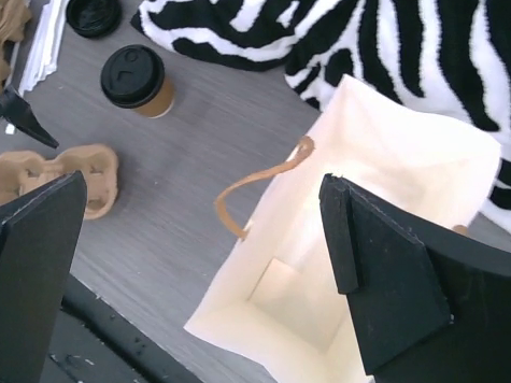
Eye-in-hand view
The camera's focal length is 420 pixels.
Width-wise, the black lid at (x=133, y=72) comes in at 8.4 centimetres.
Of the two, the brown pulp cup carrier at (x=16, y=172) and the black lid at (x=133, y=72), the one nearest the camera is the black lid.
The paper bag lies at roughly 52.1 centimetres from the camera.
